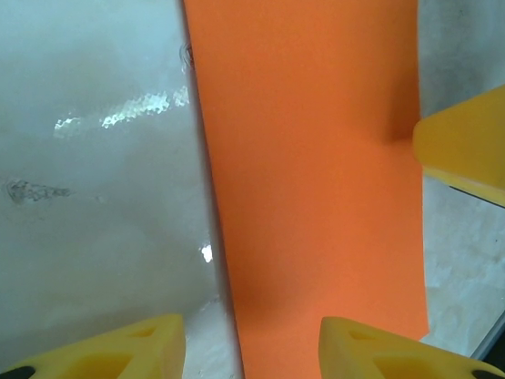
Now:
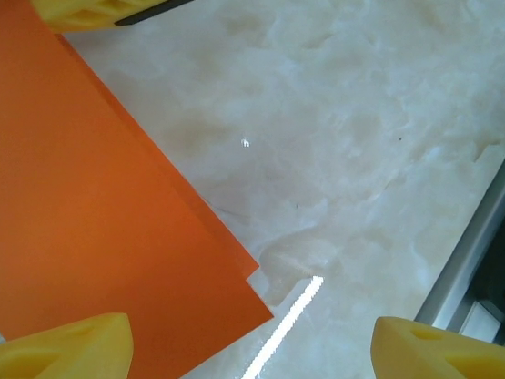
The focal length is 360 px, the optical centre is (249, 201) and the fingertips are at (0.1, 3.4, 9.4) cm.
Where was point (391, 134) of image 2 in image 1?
[494, 234]
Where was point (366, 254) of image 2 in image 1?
[448, 324]
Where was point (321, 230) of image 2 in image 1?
[439, 292]
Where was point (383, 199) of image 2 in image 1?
[472, 285]
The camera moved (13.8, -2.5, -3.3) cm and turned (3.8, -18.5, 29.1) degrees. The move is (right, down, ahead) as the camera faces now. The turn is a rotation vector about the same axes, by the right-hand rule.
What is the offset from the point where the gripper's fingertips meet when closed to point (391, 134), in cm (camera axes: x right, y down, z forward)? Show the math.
Same point in image 1: (494, 234)
Lens distortion: small
Corrected for the turn = (494, 234) rotated by (-3.8, 18.5, -29.1) degrees = (699, 70)
Parallax in x = 699 - 391 = 308 px
Pixels from centre = 699 - 249 = 450 px
Depth = (focal length * move right - pixels from centre * move ahead) / parallax = (360 * 13.8 - 450 * (-3.3)) / 308 = (4968 - (-1485)) / 308 = 6453 / 308 = 21.0 cm
Right of the camera = (x - centre x) * depth / focal length = (391 - 249) * 21.0 / 360 = 8.3 cm
Down from the camera = (y - centre y) * depth / focal length = (134 - 201) * 21.0 / 360 = -3.9 cm
From the fingertips = (right, down, depth) - fingertips = (8.3, -3.9, 21.0) - (0.1, 3.4, 9.4) = (8.2, -7.3, 11.6) cm
Between the fingers? no
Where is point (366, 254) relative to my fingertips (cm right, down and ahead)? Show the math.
Same point in image 1: (448, 324)
Lens distortion: small
Corrected for the turn = (448, 324) rotated by (-3.8, 18.5, -29.1) degrees = (704, 207)
Parallax in x = 704 - 366 = 338 px
Pixels from centre = 704 - 249 = 455 px
Depth = (focal length * move right - pixels from centre * move ahead) / parallax = (360 * 13.8 - 455 * (-3.3)) / 338 = (4968 - (-1501.5)) / 338 = 6469.5 / 338 = 19.1 cm
Right of the camera = (x - centre x) * depth / focal length = (366 - 249) * 19.1 / 360 = 6.2 cm
Down from the camera = (y - centre y) * depth / focal length = (254 - 201) * 19.1 / 360 = 2.8 cm
From the fingertips = (right, down, depth) - fingertips = (6.2, 2.8, 19.1) - (0.1, 3.4, 9.4) = (6.1, -0.6, 9.7) cm
Between the fingers? no
